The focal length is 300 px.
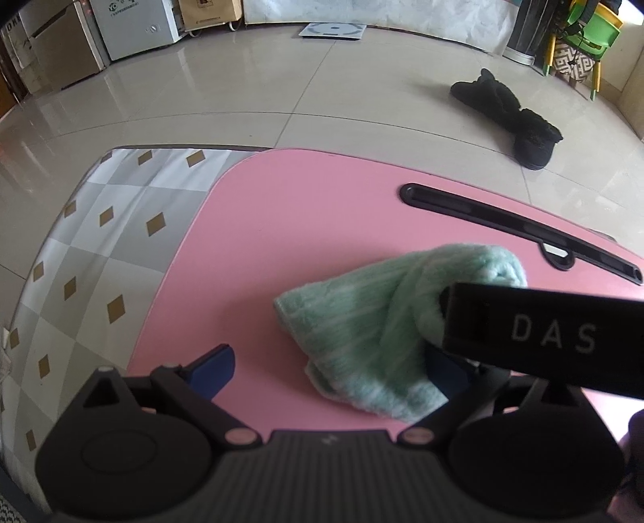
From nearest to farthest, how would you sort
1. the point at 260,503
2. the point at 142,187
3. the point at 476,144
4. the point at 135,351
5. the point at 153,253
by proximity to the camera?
1. the point at 260,503
2. the point at 135,351
3. the point at 153,253
4. the point at 142,187
5. the point at 476,144

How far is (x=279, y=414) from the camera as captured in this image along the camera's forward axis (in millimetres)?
157

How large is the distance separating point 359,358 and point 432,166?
57.3 centimetres

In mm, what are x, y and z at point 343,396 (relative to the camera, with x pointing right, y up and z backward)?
(7, -60, -144)

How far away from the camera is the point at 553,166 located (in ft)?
2.05

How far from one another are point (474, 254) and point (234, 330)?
14.3 cm

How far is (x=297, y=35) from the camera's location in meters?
0.95

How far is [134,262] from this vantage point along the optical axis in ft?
1.62

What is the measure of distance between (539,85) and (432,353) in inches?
57.97

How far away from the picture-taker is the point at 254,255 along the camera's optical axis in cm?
20.1

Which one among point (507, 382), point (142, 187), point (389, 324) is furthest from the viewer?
point (142, 187)

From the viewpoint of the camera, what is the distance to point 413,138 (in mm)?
638

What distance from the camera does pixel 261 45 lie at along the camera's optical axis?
0.91 meters

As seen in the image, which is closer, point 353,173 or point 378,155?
point 353,173

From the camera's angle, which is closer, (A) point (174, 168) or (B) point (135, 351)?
(B) point (135, 351)

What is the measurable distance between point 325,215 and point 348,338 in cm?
10.3

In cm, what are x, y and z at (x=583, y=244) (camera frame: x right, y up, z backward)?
(23.5, 3.1, -20.3)

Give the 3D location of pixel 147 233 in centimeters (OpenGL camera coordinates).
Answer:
(-36.6, 9.0, -52.0)

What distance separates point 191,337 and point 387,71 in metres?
0.98

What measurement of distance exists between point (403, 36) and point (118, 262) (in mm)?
1345

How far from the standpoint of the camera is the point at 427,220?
211mm

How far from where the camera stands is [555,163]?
630 mm

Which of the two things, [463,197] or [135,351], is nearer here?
[135,351]
